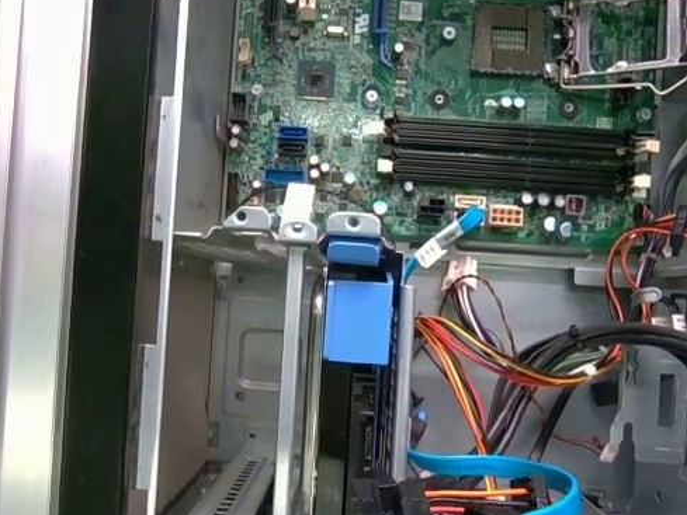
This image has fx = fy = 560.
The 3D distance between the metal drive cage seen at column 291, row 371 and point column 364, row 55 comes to 0.217m.
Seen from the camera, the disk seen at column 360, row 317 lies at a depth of 0.178m.
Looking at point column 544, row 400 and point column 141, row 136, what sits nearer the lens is point column 141, row 136.
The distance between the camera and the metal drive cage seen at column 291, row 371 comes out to 0.180m.
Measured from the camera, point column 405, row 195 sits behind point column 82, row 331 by 0.158m.
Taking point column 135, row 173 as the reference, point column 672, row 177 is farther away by 0.143m.
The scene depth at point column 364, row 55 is 0.330m.
